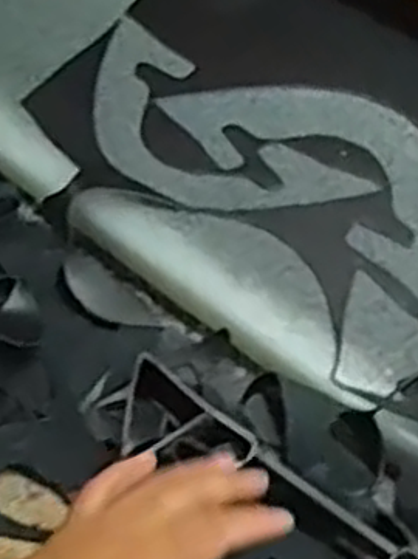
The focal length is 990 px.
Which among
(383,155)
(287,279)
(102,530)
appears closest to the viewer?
(102,530)

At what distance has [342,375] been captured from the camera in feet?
1.908

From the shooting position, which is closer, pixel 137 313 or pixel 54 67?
pixel 137 313

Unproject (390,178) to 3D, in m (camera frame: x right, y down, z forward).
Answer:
(0.128, -0.071, 0.688)

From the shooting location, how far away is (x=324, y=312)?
2.030 ft

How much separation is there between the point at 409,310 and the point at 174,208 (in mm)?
169

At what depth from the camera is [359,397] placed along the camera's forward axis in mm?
572

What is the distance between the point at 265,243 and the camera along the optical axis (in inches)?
25.65

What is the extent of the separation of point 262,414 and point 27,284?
0.573 feet

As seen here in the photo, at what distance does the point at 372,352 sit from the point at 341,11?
1.021 ft

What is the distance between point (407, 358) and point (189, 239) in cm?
16.3

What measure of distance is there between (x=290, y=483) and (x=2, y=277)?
0.236 m

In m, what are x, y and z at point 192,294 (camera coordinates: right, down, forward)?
(-0.010, 0.009, 0.637)

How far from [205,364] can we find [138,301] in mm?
70

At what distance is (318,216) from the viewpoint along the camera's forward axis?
669 mm

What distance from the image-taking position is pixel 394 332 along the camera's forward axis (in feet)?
1.995

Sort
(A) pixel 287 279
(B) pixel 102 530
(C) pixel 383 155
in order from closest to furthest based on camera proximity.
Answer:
(B) pixel 102 530
(A) pixel 287 279
(C) pixel 383 155

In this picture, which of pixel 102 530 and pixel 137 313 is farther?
pixel 137 313

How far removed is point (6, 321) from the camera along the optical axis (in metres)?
0.641

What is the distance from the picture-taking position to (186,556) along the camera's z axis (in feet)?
1.527

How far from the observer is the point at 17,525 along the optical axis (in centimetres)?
55.8

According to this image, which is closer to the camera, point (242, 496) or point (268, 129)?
point (242, 496)

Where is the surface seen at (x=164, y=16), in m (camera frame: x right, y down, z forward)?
(-0.037, -0.217, 0.803)
